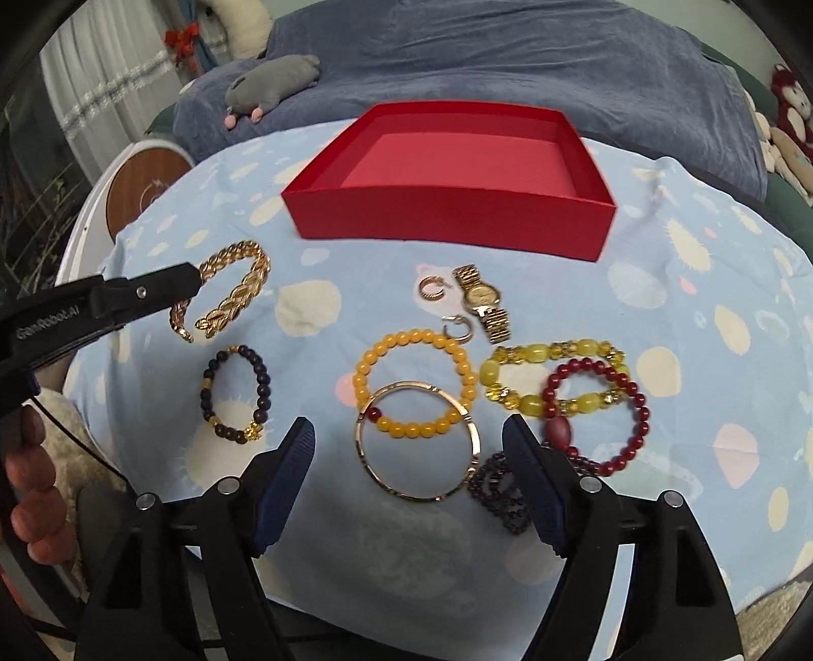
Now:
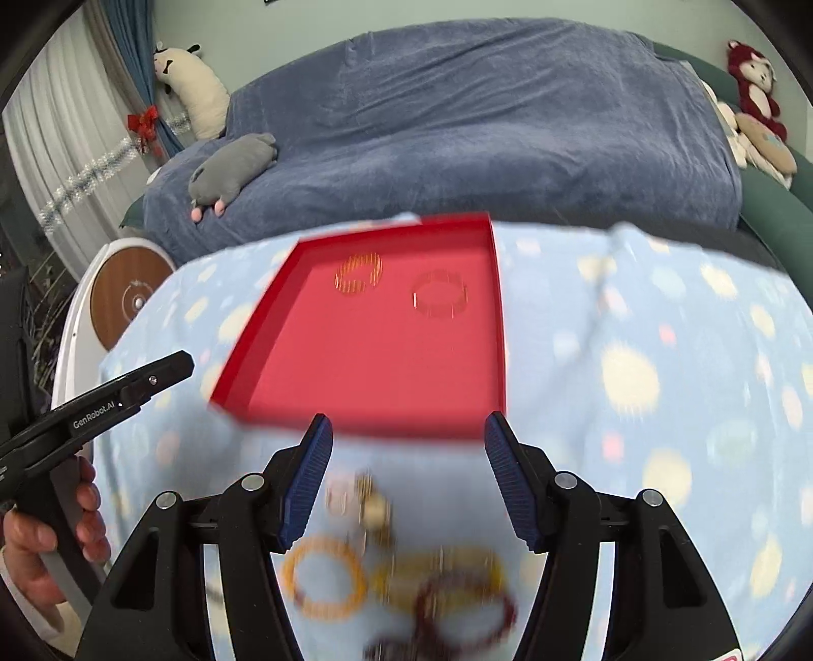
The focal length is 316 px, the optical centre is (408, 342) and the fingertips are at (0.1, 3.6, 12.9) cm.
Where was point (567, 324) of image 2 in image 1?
[631, 199]
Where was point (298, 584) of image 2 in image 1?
[372, 396]
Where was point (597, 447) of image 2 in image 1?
[676, 281]
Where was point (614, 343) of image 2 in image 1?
[672, 217]
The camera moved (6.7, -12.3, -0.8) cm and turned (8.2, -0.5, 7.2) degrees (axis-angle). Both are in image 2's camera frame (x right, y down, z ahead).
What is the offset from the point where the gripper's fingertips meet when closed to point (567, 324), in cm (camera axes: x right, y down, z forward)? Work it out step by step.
Match in image 1: (631, 199)
Lens distortion: too large to triangulate
Estimated depth: about 26.5 cm
Right of the camera: about 14.7 cm
Down from the camera: about -1.7 cm
From the fingertips = (right, down, depth) - fingertips = (14.7, -1.7, 26.5) - (0.1, 3.6, 12.9) = (14.6, -5.3, 13.6) cm
Would the fingertips close on that exact spot? no
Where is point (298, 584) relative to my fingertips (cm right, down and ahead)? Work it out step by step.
Match in image 1: (372, 396)
Lens distortion: too large to triangulate
Estimated depth: about 16.7 cm
Right of the camera: about -8.0 cm
Down from the camera: about 17.5 cm
From the fingertips = (right, down, depth) - fingertips = (-8.0, 17.5, 16.7) - (0.1, 3.6, 12.9) = (-8.1, 13.9, 3.8) cm
Would the fingertips close on that exact spot? no
